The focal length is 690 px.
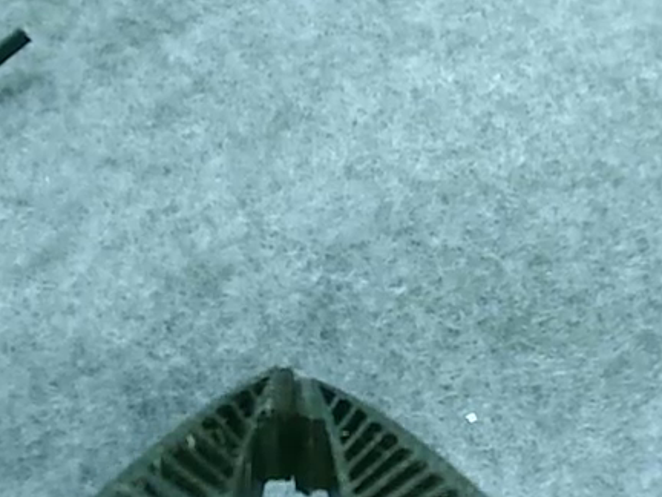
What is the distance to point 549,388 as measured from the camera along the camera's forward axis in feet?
0.505

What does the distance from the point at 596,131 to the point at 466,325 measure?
0.063 m

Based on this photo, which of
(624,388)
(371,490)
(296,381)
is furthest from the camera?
(624,388)

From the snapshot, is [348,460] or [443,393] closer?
[348,460]

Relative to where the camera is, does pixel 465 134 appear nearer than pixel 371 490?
No

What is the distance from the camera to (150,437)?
147mm

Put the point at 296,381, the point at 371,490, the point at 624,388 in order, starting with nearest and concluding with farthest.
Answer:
the point at 371,490 → the point at 296,381 → the point at 624,388

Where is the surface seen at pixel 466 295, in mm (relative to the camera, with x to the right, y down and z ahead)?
(32, 11, 160)

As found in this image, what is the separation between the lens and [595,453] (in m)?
0.150

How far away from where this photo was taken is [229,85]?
17.5cm

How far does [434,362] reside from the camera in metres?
0.155

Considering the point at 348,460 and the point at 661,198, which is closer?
the point at 348,460

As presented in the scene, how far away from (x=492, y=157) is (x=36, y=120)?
0.111 meters

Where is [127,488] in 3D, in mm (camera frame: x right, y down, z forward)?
(-27, 32, 93)

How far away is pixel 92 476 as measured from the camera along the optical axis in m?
0.143

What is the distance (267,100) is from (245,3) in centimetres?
3.0

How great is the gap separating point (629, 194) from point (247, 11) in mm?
108

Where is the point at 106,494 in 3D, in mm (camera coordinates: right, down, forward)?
(-29, 32, 91)

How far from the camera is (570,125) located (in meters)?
0.177

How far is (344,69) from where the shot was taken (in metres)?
0.179

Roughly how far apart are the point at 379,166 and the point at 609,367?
0.071m

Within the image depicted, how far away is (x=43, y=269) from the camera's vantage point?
157 mm

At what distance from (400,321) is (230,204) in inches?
1.90
